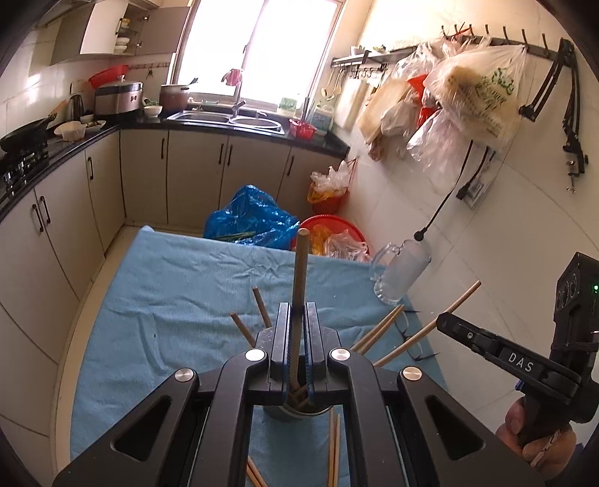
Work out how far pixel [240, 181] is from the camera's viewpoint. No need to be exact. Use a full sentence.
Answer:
From where the picture was taken, pixel [240, 181] is about 1333 mm away.
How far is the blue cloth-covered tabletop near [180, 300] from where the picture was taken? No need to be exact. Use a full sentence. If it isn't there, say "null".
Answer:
Seen from the camera, the blue cloth-covered tabletop near [180, 300] lies at a depth of 373 mm.
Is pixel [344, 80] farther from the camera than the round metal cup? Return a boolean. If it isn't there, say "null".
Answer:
True
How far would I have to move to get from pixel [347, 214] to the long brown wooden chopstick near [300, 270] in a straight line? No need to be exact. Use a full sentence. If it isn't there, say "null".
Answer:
The distance of pixel [347, 214] from the long brown wooden chopstick near [300, 270] is about 1168 mm.
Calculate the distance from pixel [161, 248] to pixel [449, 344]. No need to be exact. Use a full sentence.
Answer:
In the real scene, pixel [161, 248] and pixel [449, 344] are separated by 785 mm, point to point.
